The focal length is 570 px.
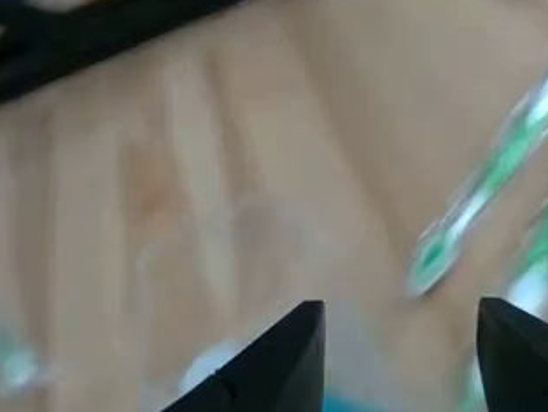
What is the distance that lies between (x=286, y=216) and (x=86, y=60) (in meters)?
0.255

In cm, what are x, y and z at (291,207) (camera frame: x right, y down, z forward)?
(1.0, 0.1, 31.0)

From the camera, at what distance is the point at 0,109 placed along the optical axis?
0.482 m

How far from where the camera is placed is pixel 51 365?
11.72 inches

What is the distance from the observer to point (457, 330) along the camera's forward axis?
0.759 feet

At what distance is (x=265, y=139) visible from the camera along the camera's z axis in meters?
0.353

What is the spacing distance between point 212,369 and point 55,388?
0.269 ft

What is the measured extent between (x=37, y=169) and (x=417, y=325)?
290mm

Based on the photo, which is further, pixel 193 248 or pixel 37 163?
pixel 37 163

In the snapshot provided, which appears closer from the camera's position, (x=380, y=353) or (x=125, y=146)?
(x=380, y=353)

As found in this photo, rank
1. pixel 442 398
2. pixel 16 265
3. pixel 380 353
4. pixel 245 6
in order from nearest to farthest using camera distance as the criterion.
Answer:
pixel 442 398, pixel 380 353, pixel 16 265, pixel 245 6

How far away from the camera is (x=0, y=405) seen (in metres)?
0.293

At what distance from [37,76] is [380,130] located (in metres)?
0.292

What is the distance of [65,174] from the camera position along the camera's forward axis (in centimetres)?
39.9

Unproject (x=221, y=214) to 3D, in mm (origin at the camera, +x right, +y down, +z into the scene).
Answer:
(-28, 5, 325)

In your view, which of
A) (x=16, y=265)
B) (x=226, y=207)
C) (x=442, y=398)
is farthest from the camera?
(x=16, y=265)

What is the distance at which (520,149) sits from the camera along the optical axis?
0.276m

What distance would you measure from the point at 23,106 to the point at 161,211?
20.0cm

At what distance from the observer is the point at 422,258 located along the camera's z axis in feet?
0.836

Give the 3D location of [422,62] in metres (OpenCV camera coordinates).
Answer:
(0.093, -0.089, 0.350)

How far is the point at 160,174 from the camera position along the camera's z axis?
365 mm

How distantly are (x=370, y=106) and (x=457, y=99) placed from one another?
5.2cm

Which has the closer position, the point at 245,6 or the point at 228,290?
the point at 228,290
